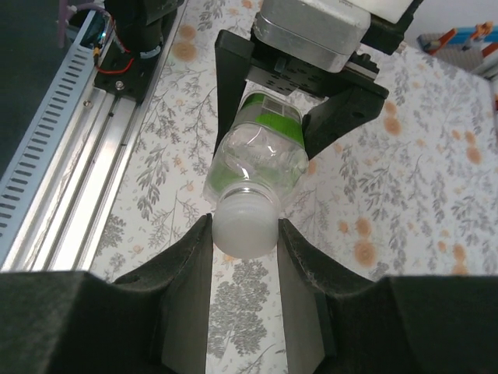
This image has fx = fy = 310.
the bottle at [258, 167] aperture needed: 5 centimeters.
camera proximity the bottle at [258, 167] vs the white cap at [246, 217]: The white cap.
measured distance the bottle at [258, 167] to the white cap at [246, 217]: 4 centimeters.
